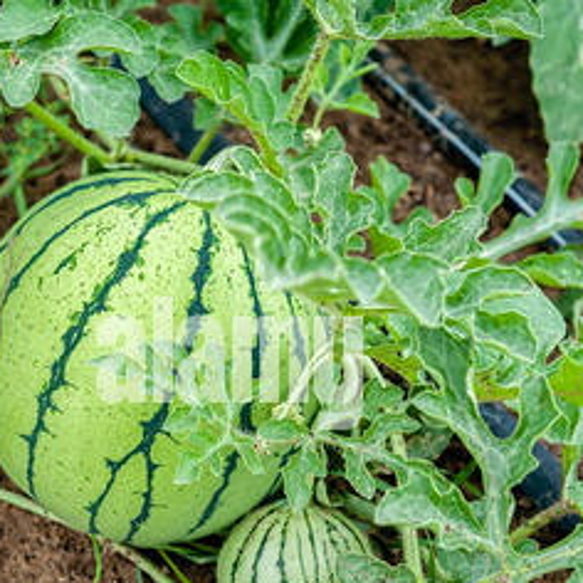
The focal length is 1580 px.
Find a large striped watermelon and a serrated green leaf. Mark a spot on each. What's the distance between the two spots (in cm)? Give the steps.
Large striped watermelon: at (60, 354), depth ≈ 90.6 cm
Serrated green leaf: at (82, 80), depth ≈ 91.3 cm
Gap in the image plane ≈ 15.9 cm
Depth gap = 91.3 - 90.6 = 0.7 cm
Distance = √(gap in the image plane² + depth gap²) = √(15.9² + 0.7²) = 15.9 cm
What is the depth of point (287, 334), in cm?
92.2
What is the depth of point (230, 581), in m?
1.003
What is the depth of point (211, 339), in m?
0.898
